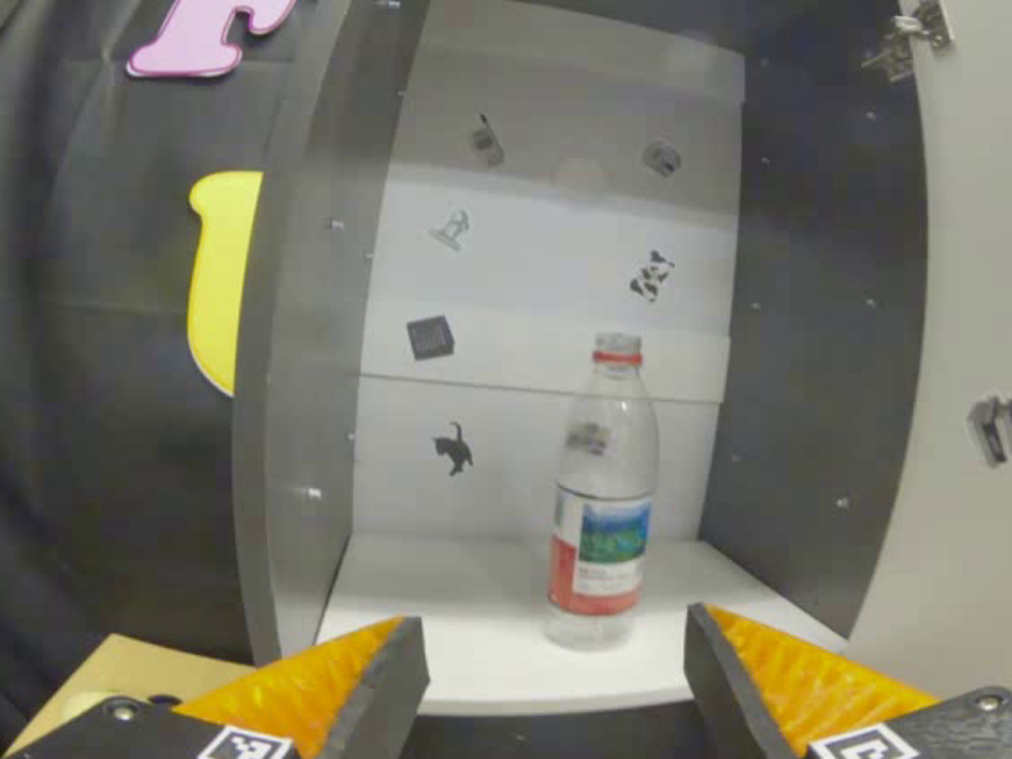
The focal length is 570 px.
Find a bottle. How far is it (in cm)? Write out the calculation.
Location: (603, 506)
Opposite edges: (558, 484), (652, 498)
Size in the image = sqrt((652 - 558)^2 + (498 - 484)^2) = 95 px
Real size: about 6.1 cm
Distance from the camera = focal length * real size / size in the image = 570 * 6.1 / 95 = 36.6 cm
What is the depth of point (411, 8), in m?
0.420
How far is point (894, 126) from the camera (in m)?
0.352
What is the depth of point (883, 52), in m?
0.351
